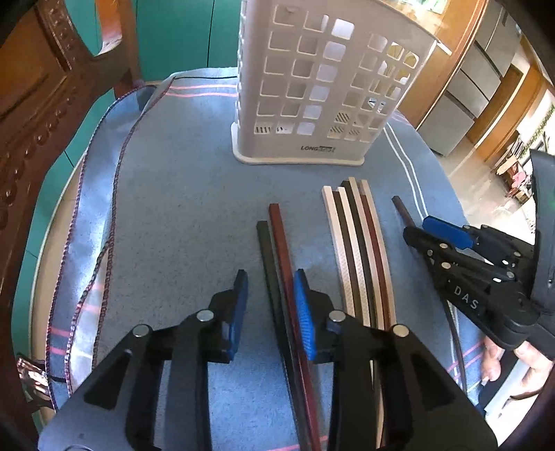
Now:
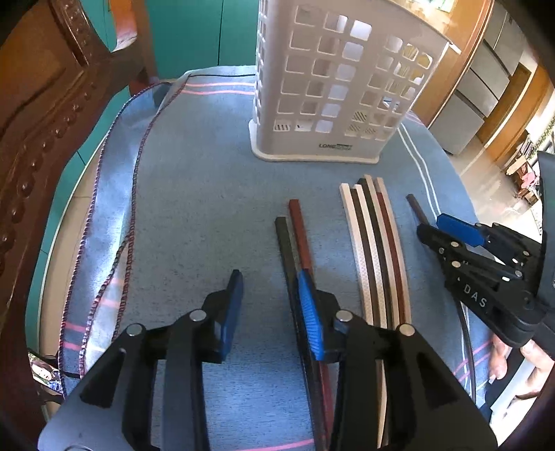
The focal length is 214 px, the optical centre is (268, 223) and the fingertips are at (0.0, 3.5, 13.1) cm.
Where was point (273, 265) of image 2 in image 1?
[254, 269]
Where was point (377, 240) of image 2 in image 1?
[360, 243]
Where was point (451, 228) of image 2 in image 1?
[438, 230]
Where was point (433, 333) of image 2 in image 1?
[421, 336]
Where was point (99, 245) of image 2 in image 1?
[82, 250]
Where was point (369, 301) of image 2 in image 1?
[351, 305]
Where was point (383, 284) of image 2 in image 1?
[366, 288]
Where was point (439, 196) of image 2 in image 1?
[427, 197]
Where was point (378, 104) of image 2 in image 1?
[362, 105]
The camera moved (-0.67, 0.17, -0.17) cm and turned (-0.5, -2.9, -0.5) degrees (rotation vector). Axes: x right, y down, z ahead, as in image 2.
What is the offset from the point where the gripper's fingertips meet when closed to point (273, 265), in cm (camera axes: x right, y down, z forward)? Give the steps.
Same point in image 1: (254, 269)
Lens distortion: small
Corrected for the turn = (254, 269) rotated by (0.5, 2.9, 0.5) degrees = (264, 267)
Parallax in x = 264 - 273 = -9 px, too small to triangulate
Estimated depth ~ 13.4 cm
Right of the camera = (x - centre x) * depth / focal length = (273 - 268) * 13.4 / 214 = 0.3 cm
Down from the camera = (y - centre y) * depth / focal length = (265 - 223) * 13.4 / 214 = 2.6 cm
Offset = (right, down, depth) - fingertips = (0.3, 2.6, 13.4) - (0.0, 3.5, 13.1) = (0.3, -0.9, 0.3) cm
If I closed now, would that point be between the fingertips? maybe
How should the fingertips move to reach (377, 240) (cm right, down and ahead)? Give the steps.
Same point in image 1: (360, 243)
Lens distortion: small
Corrected for the turn = (360, 243) rotated by (0.5, 2.9, 0.5) degrees = (373, 242)
Parallax in x = 373 - 377 = -4 px, too small to triangulate
Estimated depth ~ 15.0 cm
Right of the camera ~ 8.5 cm
Down from the camera ~ 1.3 cm
Offset = (right, down, depth) - fingertips = (8.5, 1.3, 15.0) - (0.0, 3.5, 13.1) = (8.5, -2.2, 1.9) cm
If I closed now, would that point be between the fingertips? no
